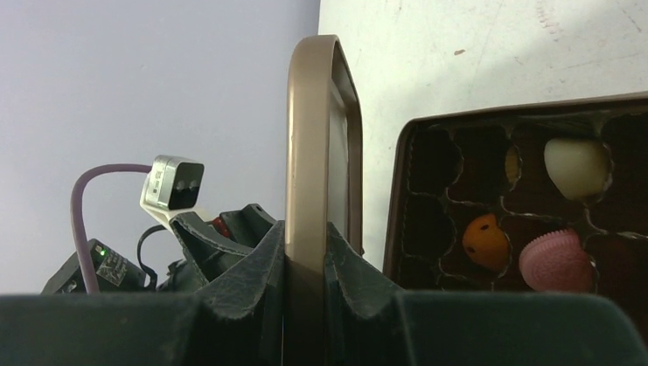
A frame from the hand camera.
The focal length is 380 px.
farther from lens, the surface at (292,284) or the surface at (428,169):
The surface at (428,169)
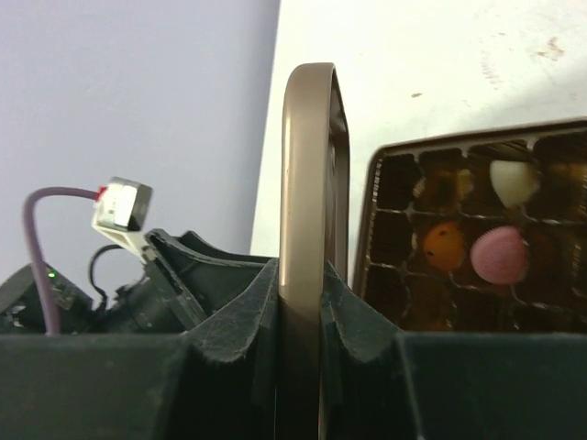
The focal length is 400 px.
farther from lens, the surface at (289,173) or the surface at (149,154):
The surface at (149,154)
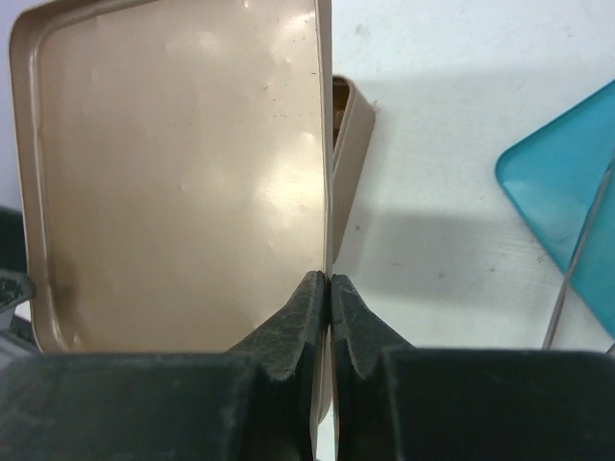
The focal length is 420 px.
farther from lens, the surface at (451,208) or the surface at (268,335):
The surface at (451,208)
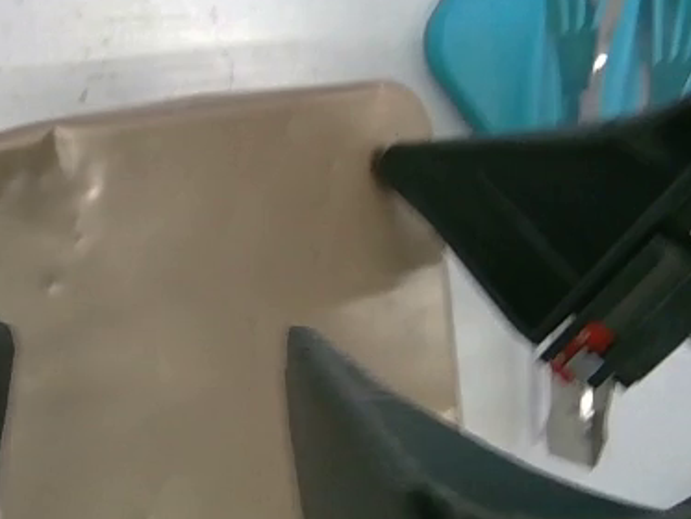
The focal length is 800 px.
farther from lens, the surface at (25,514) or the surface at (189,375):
The surface at (189,375)
